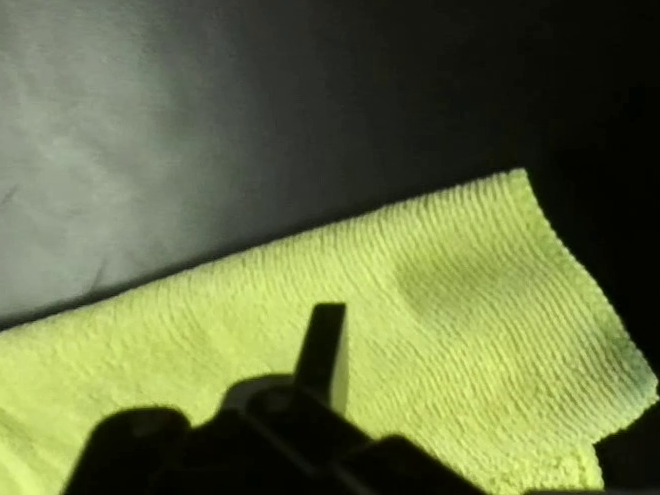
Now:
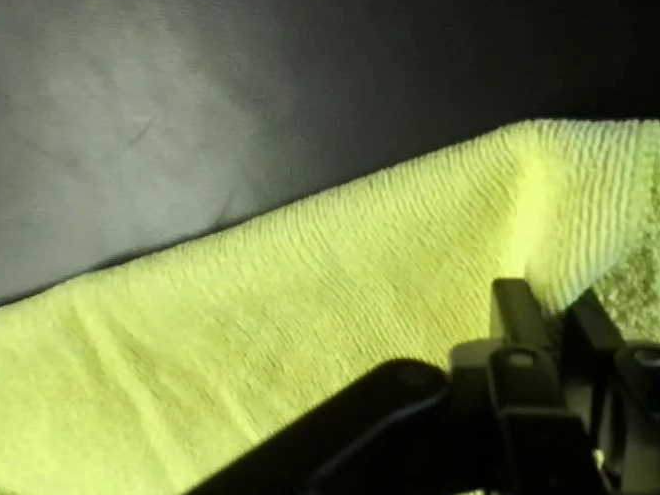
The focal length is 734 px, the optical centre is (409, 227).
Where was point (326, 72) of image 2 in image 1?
[198, 140]
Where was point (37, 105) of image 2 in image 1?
out of view
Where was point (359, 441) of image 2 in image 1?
on the gripper
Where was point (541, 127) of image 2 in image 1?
[415, 204]
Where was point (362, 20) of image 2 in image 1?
[232, 89]
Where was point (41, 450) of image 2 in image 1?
out of view
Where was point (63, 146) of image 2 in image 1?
out of view
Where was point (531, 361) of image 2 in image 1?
on the gripper
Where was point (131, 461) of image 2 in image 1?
out of view
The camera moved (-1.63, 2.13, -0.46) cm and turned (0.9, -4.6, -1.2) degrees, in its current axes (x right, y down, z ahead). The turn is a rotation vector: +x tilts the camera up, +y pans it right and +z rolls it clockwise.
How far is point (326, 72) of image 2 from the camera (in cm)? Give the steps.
Same point in image 1: (198, 140)
Lens distortion: small
Corrected for the turn = (198, 140) rotated by (-0.9, 4.6, 1.2) degrees = (262, 150)
Disparity in y = 150 - 72 = 78 px
Pixels from centre = 150 - 227 = -77 px
Depth = (focal length * move down - pixels from centre * move ahead) / disparity = (734 * 2.13 - (-77) * (-0.46)) / 78 = (1563.42 - 35.42) / 78 = 1528 / 78 = 19.6 cm
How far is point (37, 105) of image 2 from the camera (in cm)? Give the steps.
Same point in image 1: out of view, so can't triangulate
Estimated depth ≈ 22.8 cm
